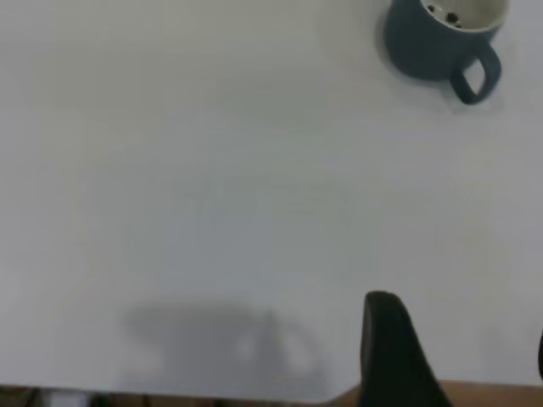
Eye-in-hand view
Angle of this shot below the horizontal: 76°
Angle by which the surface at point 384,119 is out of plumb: 90°
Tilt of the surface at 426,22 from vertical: 1°
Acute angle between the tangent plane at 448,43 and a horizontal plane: 90°
